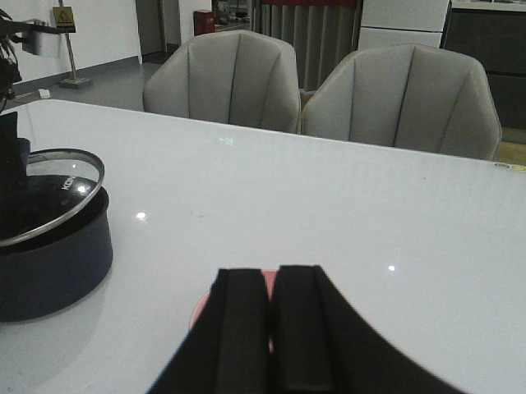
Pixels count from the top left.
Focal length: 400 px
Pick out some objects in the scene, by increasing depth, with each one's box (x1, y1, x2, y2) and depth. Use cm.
1. black cooking pot: [0, 149, 113, 321]; 37.3 cm
2. grey chair: [302, 44, 501, 159]; 106.4 cm
3. grey chair: [143, 30, 301, 133]; 120.9 cm

